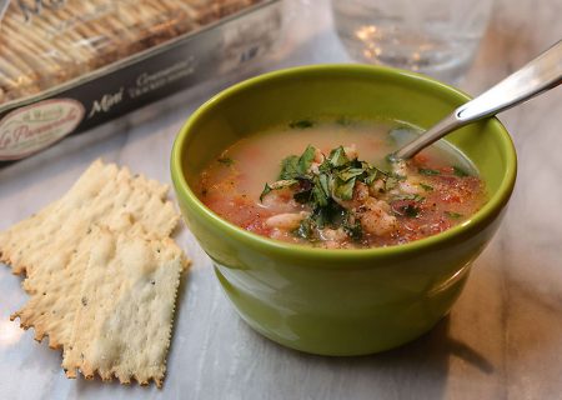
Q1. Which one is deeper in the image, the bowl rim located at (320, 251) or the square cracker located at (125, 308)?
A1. the square cracker

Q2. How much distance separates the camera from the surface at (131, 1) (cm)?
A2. 59.2 cm

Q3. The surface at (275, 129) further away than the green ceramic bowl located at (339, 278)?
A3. yes

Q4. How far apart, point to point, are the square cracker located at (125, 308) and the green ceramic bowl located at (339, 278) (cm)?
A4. 10.7 cm

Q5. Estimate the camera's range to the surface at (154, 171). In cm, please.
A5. 55.8 cm

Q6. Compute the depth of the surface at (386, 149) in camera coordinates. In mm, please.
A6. 476 mm

